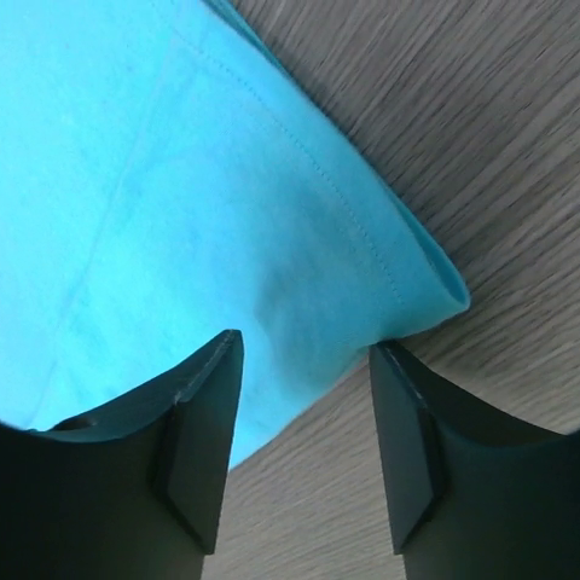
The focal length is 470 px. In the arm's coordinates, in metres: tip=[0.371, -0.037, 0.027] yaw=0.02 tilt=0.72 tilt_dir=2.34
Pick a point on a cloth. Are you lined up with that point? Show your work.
Cloth: at (139, 192)
Going straight down, the gripper lands at: (319, 334)
Gap right in the image ≈ -0.080 m
Gap up in the image ≈ 0.040 m
Image right, in the arm's axes = (cos(yaw), sin(yaw)) = (cos(0.02), sin(0.02)) = (1.000, 0.020)
Image up, in the arm's axes = (-sin(yaw), cos(yaw)) = (-0.020, 1.000)
Move = gap right · image right + gap up · image up = -0.080 · (1.000, 0.020) + 0.040 · (-0.020, 1.000) = (-0.081, 0.038) m
Goal = tip + move = (0.371, -0.037) + (-0.081, 0.038) = (0.290, 0.001) m
Distance to move = √((-0.081)² + 0.038²) = 0.089 m
Lined up (within 0.02 m)? 0.089 ≥ 0.02, so no
